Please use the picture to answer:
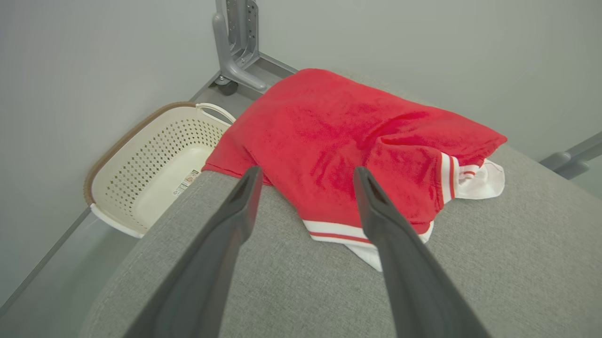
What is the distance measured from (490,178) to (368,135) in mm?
148

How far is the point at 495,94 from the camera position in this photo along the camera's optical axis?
514mm

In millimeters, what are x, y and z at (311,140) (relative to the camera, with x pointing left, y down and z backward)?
(-12, -24, -256)

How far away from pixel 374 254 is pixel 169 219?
19.0cm

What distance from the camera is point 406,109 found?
274 millimetres

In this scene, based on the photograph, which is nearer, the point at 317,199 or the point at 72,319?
the point at 317,199

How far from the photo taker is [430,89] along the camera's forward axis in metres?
0.571

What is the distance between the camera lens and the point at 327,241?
210mm

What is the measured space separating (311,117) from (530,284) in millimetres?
280

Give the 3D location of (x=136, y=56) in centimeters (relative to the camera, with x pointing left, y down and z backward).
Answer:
(29.0, -18.7, -39.6)

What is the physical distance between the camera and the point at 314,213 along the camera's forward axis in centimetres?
20.5

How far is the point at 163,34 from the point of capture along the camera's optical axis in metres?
0.428

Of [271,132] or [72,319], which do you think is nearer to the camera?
[271,132]

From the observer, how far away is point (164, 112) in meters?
0.503

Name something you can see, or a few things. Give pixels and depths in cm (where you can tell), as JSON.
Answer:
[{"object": "grey metal stand", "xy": [238, 42], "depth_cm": 66.9}, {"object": "garment", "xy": [339, 118], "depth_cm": 26.9}, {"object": "cream perforated basket", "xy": [154, 160]}]

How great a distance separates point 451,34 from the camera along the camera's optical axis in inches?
18.35

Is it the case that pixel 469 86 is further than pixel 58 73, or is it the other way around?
pixel 469 86

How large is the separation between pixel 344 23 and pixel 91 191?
2.045 ft
